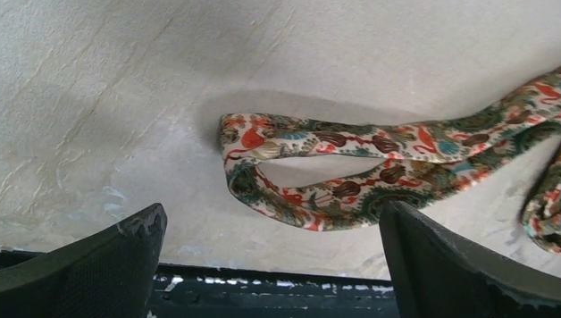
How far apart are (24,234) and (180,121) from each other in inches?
3.36

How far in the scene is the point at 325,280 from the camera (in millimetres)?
277

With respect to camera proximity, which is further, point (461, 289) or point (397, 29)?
point (397, 29)

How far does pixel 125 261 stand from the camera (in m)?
0.118

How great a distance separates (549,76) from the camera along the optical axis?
10.29 inches

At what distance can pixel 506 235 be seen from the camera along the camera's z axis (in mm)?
357

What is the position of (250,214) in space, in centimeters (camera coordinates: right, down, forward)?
(-1.7, 3.2, 22.3)

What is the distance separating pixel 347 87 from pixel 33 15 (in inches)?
5.70

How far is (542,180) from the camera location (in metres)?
0.339

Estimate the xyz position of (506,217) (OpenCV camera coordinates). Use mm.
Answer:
(208, 54, 343)

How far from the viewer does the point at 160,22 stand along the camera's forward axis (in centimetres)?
15.9

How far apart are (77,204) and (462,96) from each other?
0.233 meters

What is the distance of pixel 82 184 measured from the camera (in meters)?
0.178

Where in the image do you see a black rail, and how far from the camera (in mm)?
(273,313), 266 mm

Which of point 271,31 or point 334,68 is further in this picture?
point 334,68

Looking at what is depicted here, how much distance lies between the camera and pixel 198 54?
17.1cm

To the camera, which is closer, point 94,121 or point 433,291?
point 433,291

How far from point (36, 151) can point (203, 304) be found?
0.128 m
